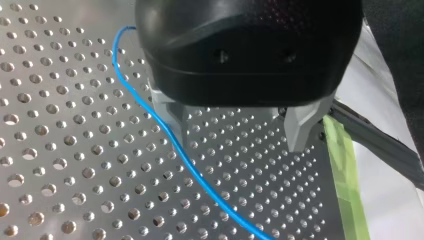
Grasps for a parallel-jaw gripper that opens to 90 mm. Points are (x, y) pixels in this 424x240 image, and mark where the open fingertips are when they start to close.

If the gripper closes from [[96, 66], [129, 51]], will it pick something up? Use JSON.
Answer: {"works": false, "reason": "slips"}

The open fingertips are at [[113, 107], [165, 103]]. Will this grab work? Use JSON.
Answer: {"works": true}

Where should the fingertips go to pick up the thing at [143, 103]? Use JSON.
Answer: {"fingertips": [[99, 65], [130, 69]]}

